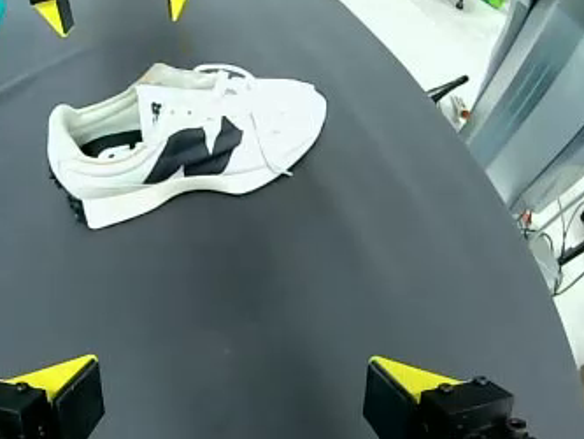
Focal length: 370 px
**In this image, is the shoe at (185, 136) over 0.16 m away from the camera?**
Yep.

**What's the range from the camera to point (125, 436)? Tell me briefly.**
Its depth is about 0.247 m.

**Point (121, 359) and point (262, 208): which one is nearer to the camera? Tell me briefly.**
Point (121, 359) sits closer.

